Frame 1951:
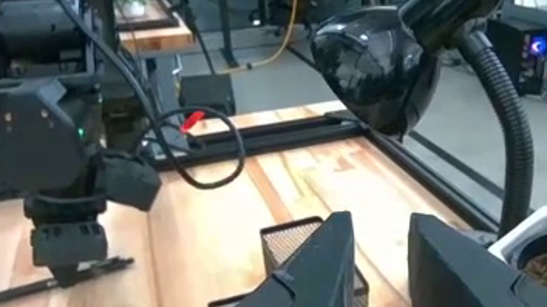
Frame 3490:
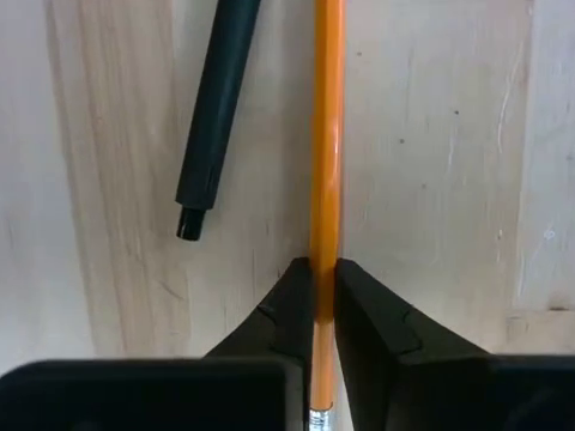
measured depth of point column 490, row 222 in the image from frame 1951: 528 millimeters
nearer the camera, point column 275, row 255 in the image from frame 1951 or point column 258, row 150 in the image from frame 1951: point column 275, row 255 in the image from frame 1951
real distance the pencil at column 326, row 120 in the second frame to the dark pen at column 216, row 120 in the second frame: 25 millimeters
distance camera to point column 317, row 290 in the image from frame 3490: 96 millimeters
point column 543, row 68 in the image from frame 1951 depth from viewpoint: 3141 millimeters
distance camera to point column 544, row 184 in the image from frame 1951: 2208 millimeters
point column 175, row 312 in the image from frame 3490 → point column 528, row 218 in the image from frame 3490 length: 93 millimeters
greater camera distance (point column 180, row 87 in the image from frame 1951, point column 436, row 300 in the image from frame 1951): point column 180, row 87 in the image from frame 1951
